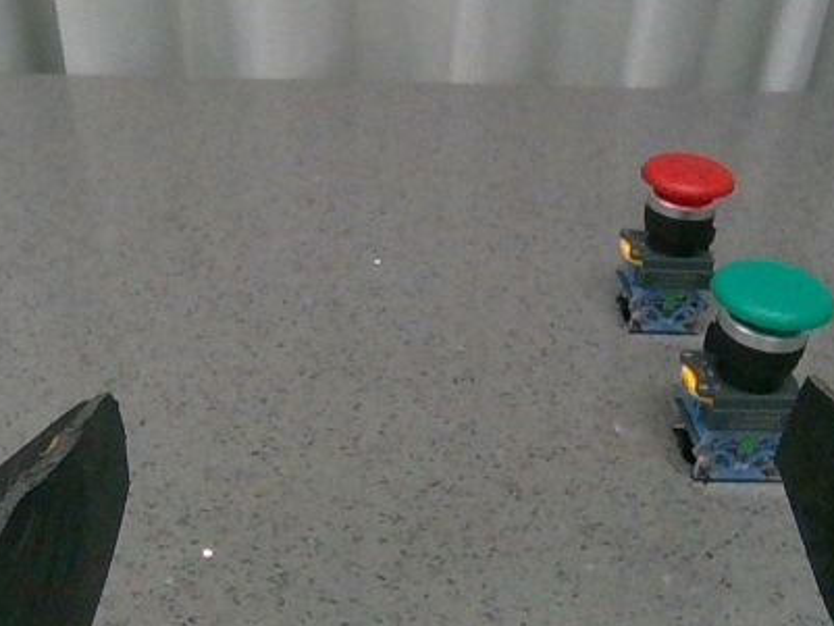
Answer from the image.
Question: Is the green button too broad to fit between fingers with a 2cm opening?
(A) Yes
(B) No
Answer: A

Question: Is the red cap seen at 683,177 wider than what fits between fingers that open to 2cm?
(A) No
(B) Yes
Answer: B

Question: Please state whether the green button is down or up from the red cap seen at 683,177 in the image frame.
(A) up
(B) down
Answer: B

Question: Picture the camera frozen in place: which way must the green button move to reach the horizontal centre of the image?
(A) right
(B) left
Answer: B

